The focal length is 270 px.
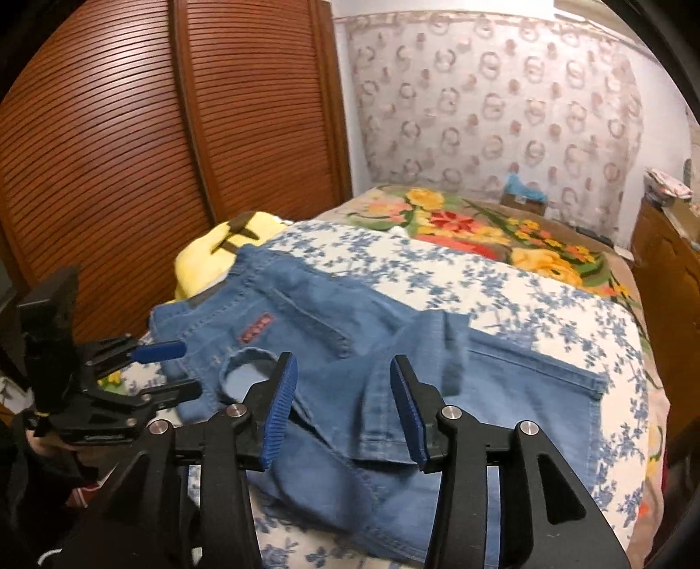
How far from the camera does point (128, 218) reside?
0.610m

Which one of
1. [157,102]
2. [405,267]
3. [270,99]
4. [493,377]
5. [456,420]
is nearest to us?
[456,420]

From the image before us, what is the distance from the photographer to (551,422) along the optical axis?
175mm

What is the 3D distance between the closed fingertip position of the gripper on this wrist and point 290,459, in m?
0.096

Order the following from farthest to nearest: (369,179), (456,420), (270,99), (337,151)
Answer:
(369,179)
(337,151)
(270,99)
(456,420)

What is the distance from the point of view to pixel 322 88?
102.6cm

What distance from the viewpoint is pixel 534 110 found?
116.2 cm

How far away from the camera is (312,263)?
0.433 m

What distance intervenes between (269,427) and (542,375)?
27.5cm

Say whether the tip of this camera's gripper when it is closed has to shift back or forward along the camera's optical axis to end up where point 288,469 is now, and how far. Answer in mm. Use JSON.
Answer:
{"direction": "forward", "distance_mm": 24}

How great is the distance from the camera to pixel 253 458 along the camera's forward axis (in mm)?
62

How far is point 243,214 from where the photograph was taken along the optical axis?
709 mm

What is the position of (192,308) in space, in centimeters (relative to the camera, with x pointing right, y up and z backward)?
(-21.2, -2.6, -34.0)

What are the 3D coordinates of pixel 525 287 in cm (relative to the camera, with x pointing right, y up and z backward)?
(26.4, 0.4, -32.6)

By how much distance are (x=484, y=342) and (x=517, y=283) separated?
5.58 inches

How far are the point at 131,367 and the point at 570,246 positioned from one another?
148.0cm

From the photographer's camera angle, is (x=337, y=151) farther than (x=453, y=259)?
Yes

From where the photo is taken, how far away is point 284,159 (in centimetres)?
102.4

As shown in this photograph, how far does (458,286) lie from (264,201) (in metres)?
0.887

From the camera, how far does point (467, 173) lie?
1.751 meters

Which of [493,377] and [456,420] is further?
[493,377]

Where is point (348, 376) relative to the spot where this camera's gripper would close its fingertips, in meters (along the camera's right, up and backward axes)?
(0.004, -0.038, -0.095)

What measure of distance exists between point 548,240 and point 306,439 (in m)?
1.238

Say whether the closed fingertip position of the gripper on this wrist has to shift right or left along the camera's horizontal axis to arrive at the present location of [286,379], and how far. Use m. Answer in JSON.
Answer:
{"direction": "left", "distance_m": 0.024}

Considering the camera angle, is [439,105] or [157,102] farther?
[439,105]

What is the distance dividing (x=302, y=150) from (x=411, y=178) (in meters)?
1.254

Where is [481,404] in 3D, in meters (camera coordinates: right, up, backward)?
(0.129, -0.107, -0.211)
